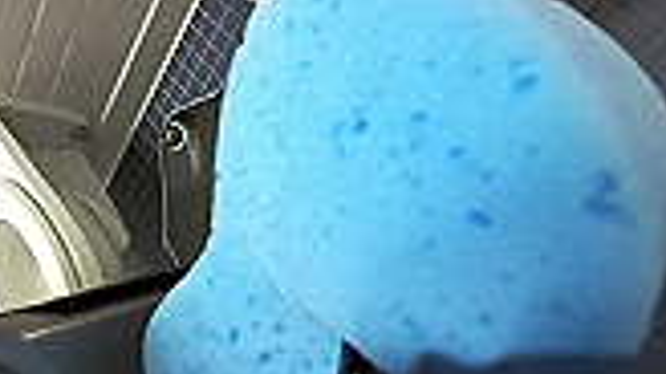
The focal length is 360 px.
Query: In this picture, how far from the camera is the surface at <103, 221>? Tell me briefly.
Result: The depth is 762 millimetres.
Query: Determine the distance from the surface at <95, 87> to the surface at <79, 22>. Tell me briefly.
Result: 174 millimetres or so.
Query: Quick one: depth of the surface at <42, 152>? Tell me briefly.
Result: Roughly 880 millimetres from the viewpoint.
